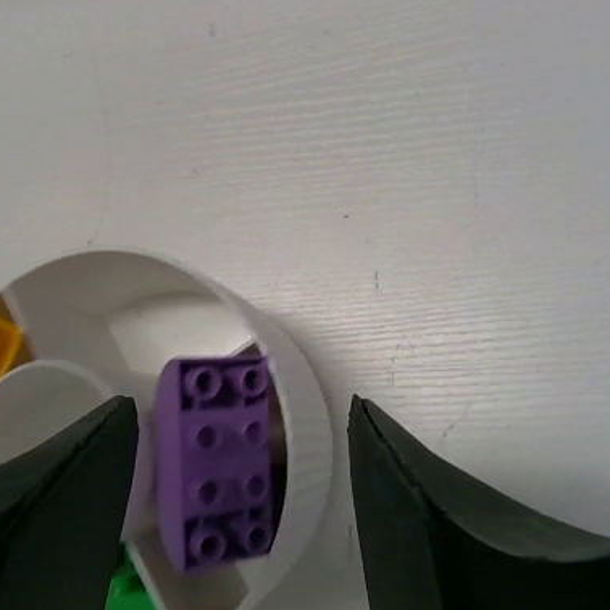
If a marble started at the purple brick at pixel x=212, y=399 and rolled straight toward the right edge of the photo, would it cross the photo's centre line?
[1] no
[2] yes
[2]
Gust hitting the purple brick at pixel x=212, y=399 on its outward-facing side: would it move left or right in the photo?
[1] left
[2] right
[2]
